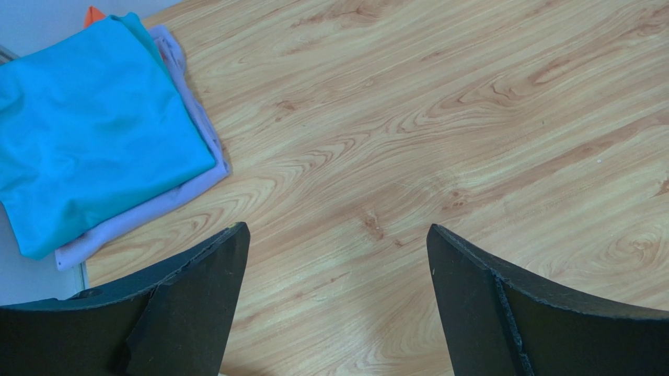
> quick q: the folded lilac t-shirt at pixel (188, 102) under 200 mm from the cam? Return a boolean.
false
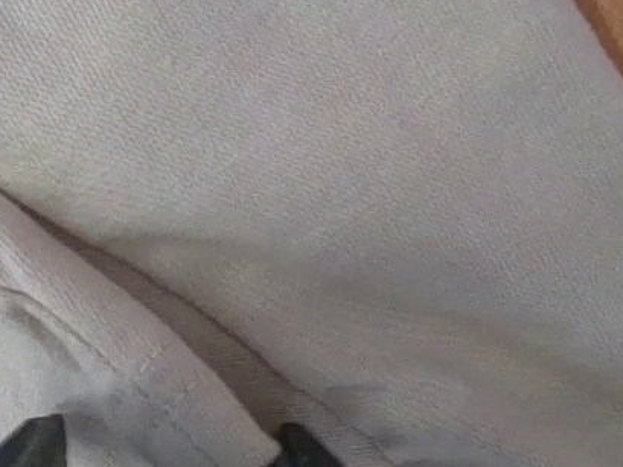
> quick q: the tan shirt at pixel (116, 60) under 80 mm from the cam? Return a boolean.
false
